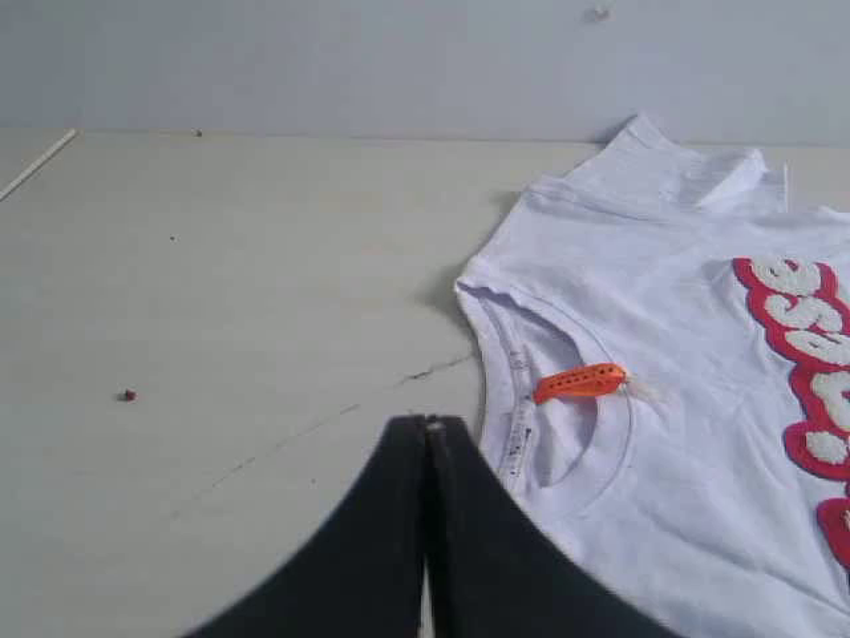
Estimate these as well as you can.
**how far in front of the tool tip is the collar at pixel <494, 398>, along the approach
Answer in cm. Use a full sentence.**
Looking down the gripper's axis, the fingertips are behind the collar at pixel <494, 398> by 22.0 cm.

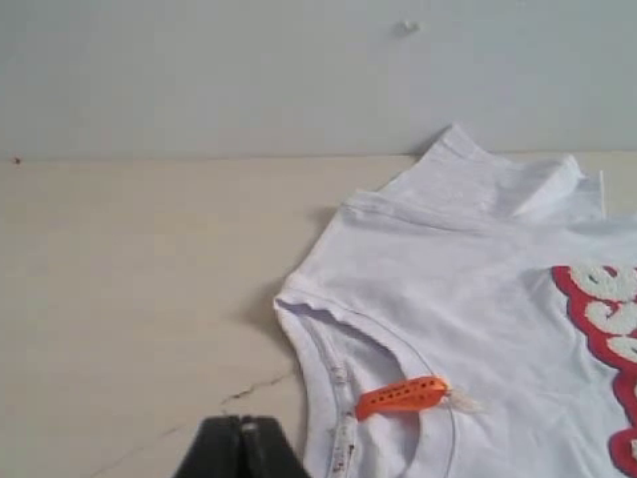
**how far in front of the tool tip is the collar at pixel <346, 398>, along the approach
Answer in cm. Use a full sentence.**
Looking down the gripper's axis, the fingertips are behind the collar at pixel <346, 398> by 22.9 cm.

